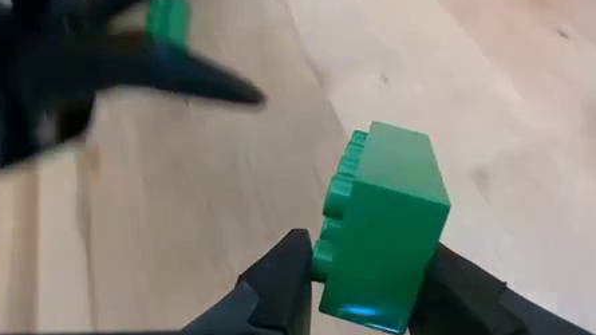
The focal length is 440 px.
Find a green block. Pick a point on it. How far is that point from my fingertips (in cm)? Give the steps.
Where the fingertips would meet: pixel (364, 245), depth: about 10.9 cm
Green block: pixel (389, 200), depth: about 8.3 cm
Forward = object depth - fingertip depth = 8.3 - 10.9 = -2.6 cm
Right of the fingertips: about 0.2 cm
Down from the fingertips: about -1.3 cm
Straight-line distance = sqrt(forward^2 + right^2 + down^2) = sqrt((-2.6)^2 + 0.2^2 + (-1.3)^2) = 2.9 cm
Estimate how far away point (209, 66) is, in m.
0.163
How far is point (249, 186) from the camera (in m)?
0.270
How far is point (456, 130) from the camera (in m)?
0.236
